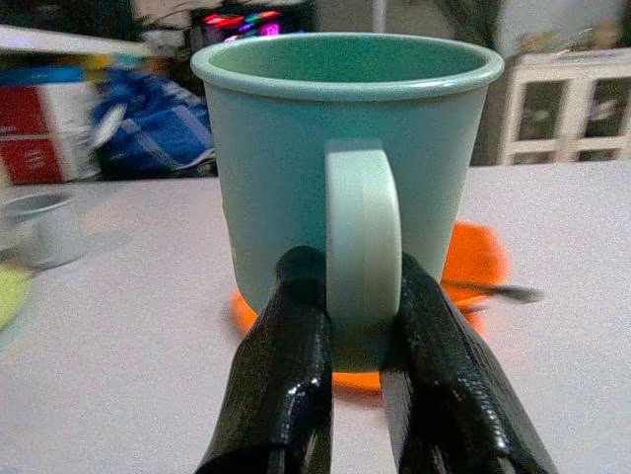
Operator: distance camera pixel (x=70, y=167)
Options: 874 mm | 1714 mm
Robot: 874 mm
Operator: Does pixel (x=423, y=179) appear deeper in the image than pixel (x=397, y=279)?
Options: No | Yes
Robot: Yes
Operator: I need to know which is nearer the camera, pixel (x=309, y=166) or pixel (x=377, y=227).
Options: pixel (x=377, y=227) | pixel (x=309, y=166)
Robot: pixel (x=377, y=227)
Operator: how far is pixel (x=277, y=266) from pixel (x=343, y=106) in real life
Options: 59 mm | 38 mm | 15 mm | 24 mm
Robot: 38 mm
